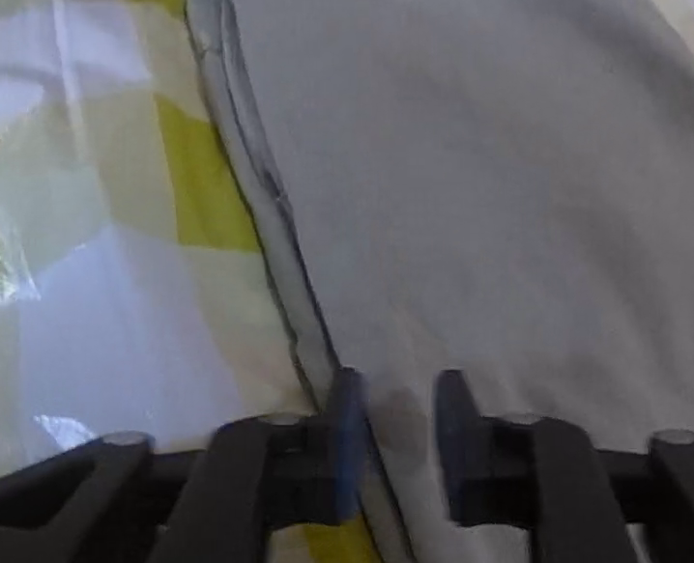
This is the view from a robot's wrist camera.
The camera is separated from the surface at (237, 524) by 6.9 cm.
The camera is separated from the surface at (567, 510) by 7.2 cm.
The camera is separated from the surface at (679, 499) by 7.4 cm.
The camera is separated from the surface at (48, 474) by 7.7 cm.
The camera is separated from the surface at (571, 505) by 7.4 cm.
The camera is separated from the surface at (659, 461) by 8.3 cm.
The 3D distance between the surface at (237, 524) and the surface at (659, 461) comes to 5.2 cm.
Measured in 3D, the distance from the surface at (679, 499) to the surface at (319, 480) is 4.5 cm.
